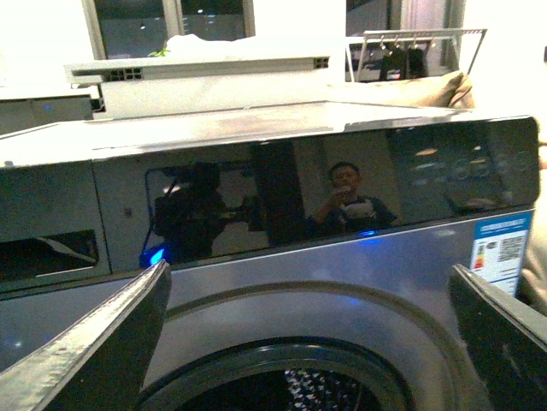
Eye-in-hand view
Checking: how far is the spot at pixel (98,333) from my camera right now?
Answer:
~2.7 inches
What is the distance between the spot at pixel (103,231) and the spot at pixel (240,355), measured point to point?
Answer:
~6.0 inches
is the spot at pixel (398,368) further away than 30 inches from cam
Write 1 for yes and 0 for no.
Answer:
0
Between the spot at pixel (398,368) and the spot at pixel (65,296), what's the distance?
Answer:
~12.1 inches
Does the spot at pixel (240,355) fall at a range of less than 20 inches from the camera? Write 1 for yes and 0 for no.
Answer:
1
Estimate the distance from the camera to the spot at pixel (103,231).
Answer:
~9.1 inches
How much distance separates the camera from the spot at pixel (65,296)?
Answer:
~9.1 inches
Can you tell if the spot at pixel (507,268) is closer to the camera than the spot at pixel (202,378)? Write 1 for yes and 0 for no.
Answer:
0
